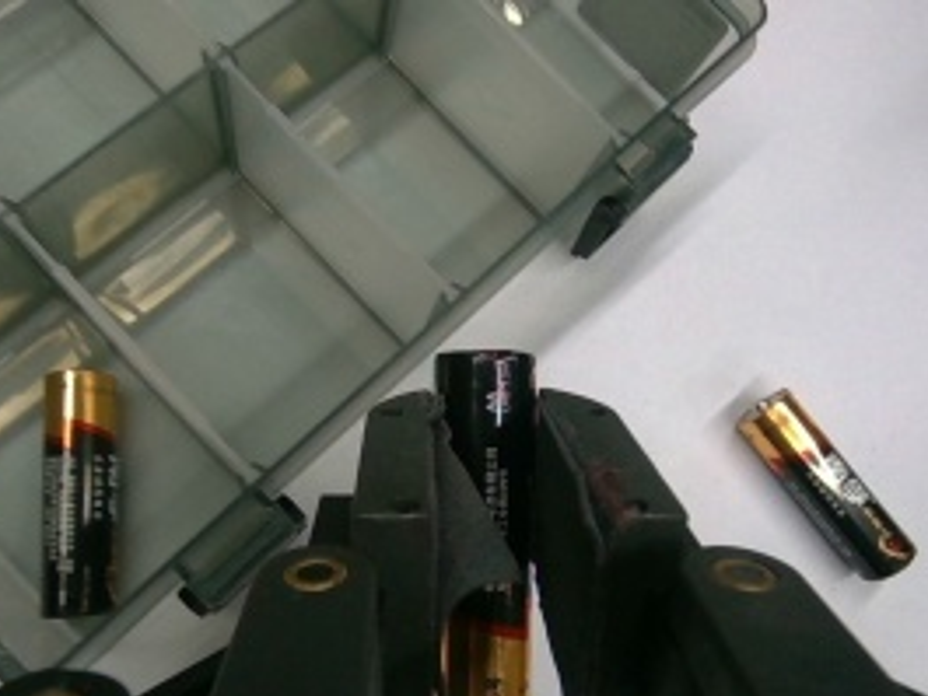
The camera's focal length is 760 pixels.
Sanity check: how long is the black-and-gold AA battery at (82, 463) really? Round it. About 0.05 m
